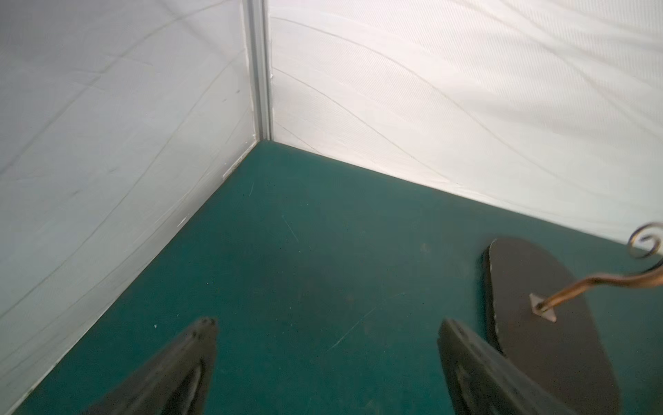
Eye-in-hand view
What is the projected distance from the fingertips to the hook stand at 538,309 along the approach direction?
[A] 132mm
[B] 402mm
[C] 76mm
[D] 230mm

A

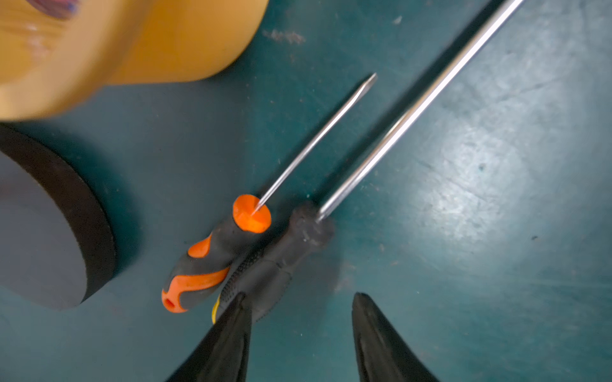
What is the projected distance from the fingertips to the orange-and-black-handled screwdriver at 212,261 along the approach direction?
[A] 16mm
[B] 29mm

A

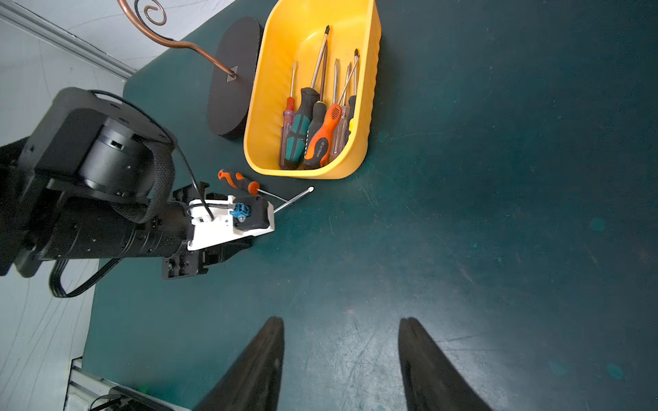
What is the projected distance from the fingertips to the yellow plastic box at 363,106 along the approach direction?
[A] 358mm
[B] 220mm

B

